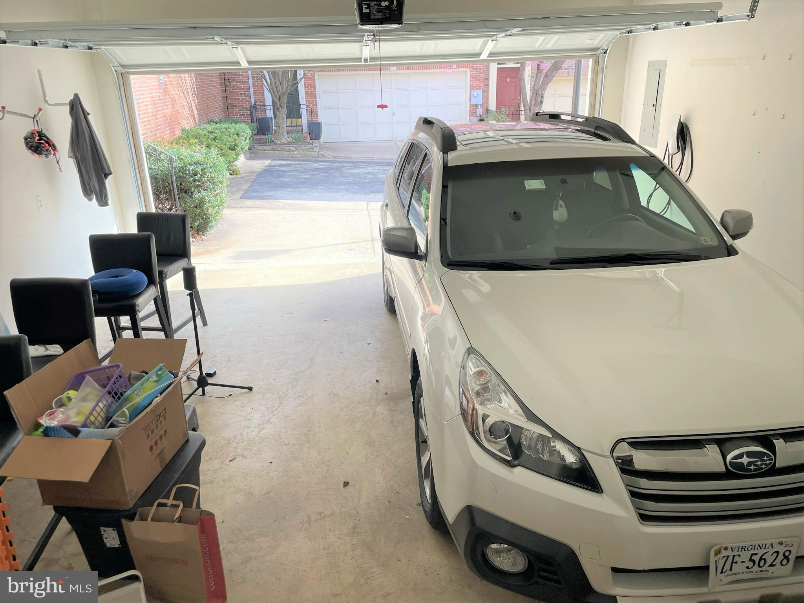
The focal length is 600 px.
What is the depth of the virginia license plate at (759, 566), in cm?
187.6
